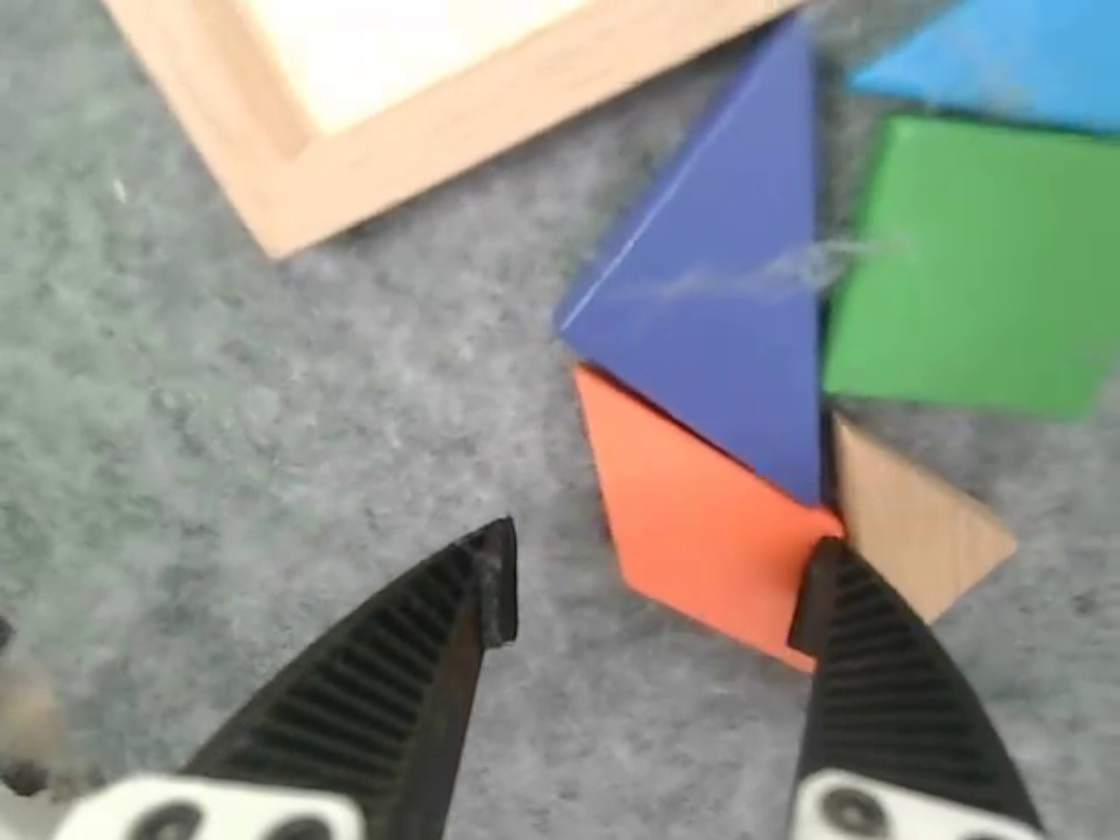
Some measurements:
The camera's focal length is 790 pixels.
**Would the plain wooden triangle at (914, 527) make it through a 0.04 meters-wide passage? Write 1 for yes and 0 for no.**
1

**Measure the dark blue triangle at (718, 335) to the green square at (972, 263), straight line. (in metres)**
0.031 meters.

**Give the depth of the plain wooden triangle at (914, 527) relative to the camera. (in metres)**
0.114 meters.

